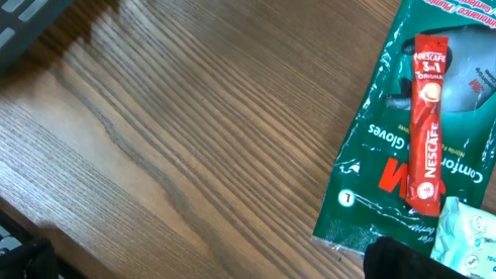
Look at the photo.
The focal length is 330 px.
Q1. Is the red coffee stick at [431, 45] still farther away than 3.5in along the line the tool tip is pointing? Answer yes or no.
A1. yes

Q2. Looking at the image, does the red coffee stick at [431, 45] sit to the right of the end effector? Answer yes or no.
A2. yes

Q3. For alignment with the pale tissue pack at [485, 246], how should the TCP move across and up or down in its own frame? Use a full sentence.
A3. To line the gripper up with the pale tissue pack at [485, 246] in its own frame, it should move 8.7in right and 4.8in down.

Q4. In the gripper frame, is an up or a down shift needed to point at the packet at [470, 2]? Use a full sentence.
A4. In the gripper frame, the vertical direction toward the packet at [470, 2] is up.

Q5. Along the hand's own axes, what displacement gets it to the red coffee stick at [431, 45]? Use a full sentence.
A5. The TCP reaches the red coffee stick at [431, 45] after a tool-frame translation of 7.4in right, 0.8in up and 8.7in forward.

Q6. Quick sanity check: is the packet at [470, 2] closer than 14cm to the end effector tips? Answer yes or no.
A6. no

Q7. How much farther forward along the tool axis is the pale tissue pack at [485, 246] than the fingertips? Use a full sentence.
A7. The fingertips would draw even with the pale tissue pack at [485, 246] after a forward move of 5.1in.

